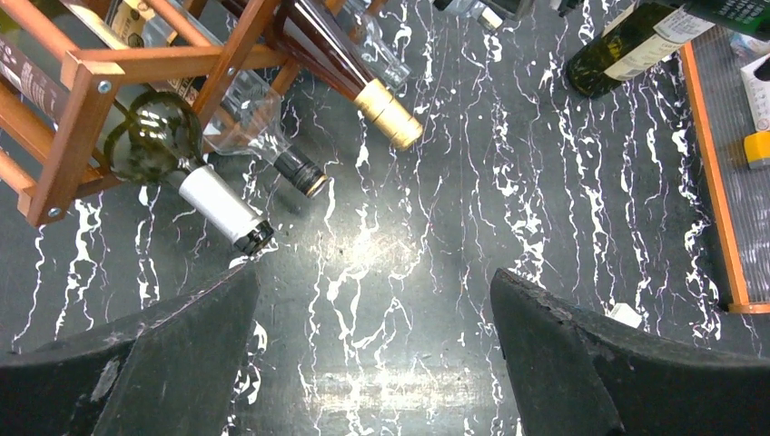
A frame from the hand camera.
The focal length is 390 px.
Q: If the camera image is displayed rotated a half-turn, which side, left or right, would the wine bottle at (148, 144) be on relative to the dark bottle at (306, 34)?
A: Right
Q: In top-left-origin pixel coordinates, is the y of the dark bottle at (306, 34) minus the y of the wine bottle at (148, 144) negative or positive?
A: Negative
Q: Would a hand coming straight in from the left edge of the frame pass the dark bottle at (306, 34)'s horizontal position before reaching the wine bottle at (148, 144)'s?
A: No
Q: In a Cartesian frame with y pointing up over the image, would subtracting the y of the wine bottle at (148, 144) from the y of the dark bottle at (306, 34) give a negative or positive number?
A: Positive
Q: Would a person facing the camera need to reach to their left to get the wine rack at (97, 70)?
A: No
